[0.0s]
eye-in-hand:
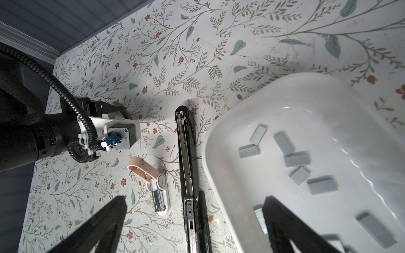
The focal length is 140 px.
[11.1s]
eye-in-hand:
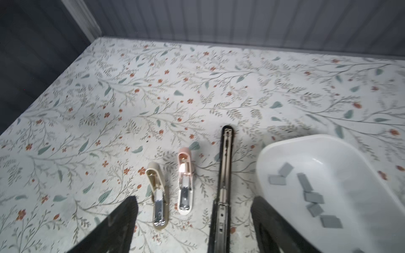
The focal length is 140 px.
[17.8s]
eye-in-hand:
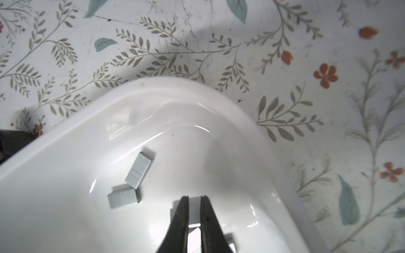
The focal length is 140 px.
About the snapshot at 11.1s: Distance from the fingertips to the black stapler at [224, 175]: 0.177m.
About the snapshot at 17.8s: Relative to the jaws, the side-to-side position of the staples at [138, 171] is 0.047m left.
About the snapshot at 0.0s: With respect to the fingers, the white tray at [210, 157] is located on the right.
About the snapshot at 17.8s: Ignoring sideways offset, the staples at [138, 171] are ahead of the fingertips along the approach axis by 0.030m.
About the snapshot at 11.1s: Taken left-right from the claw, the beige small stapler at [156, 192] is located 0.069m left.
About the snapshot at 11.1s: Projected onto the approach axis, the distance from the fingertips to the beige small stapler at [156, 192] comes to 0.119m.
